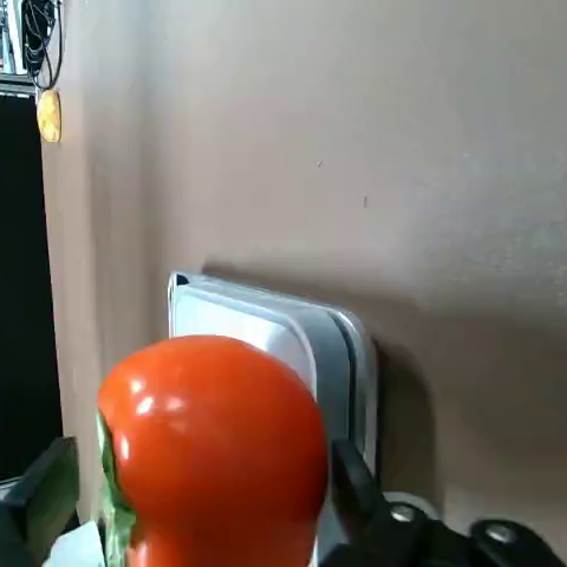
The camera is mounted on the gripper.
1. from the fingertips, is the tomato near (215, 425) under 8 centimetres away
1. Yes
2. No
1
